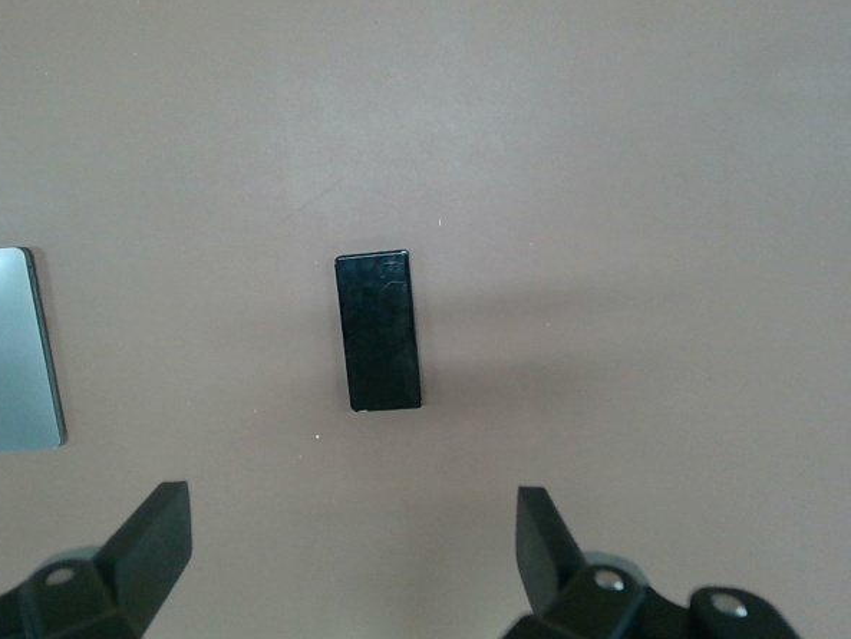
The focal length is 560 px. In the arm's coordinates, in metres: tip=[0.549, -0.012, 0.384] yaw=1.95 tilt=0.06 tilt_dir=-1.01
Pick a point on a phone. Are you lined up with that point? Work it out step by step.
Phone: at (373, 280)
Spot straight below the gripper: (402, 308)
Error right in the picture: about -0.027 m
Error up in the picture: about 0.027 m
Picture right, in the arm's axes = (cos(yaw), sin(yaw)) = (cos(1.95), sin(1.95)) = (-0.370, 0.929)
Picture up, in the arm's axes = (-sin(yaw), cos(yaw)) = (-0.929, -0.370)
Move = error right * picture right + error up * picture up = -0.027 * (-0.370, 0.929) + 0.027 * (-0.929, -0.370) = (-0.015, -0.035) m
Target = tip + move = (0.549, -0.012) + (-0.015, -0.035) = (0.534, -0.047) m
Length of the move = sqrt((-0.015)^2 + (-0.035)^2) = 0.038 m
Lined up (within 0.02 m)? 0.038 >= 0.02, so no
